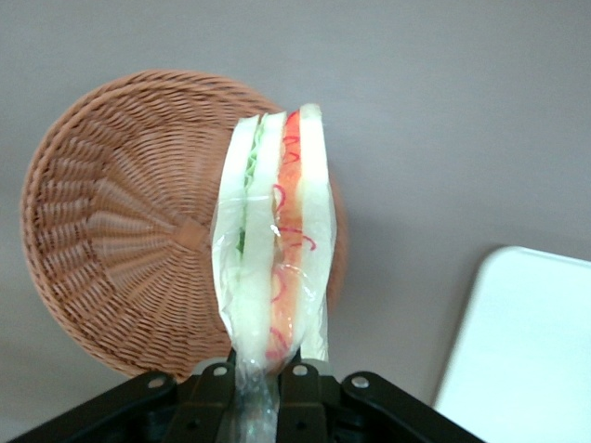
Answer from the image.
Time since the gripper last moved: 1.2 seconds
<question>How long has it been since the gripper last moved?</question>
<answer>It has been 1.2 seconds.</answer>
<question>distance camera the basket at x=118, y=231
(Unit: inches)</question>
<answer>14.4</answer>
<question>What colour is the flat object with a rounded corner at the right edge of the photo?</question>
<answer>It is white.</answer>
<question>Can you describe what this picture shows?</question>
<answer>A black gripper holds a sandwich in clear wrapping over a round woven basket on a grey surface, with a flat white object off to the right.</answer>
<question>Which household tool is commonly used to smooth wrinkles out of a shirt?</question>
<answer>A clothes iron</answer>
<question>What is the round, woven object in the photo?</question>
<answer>It is a wicker basket.</answer>
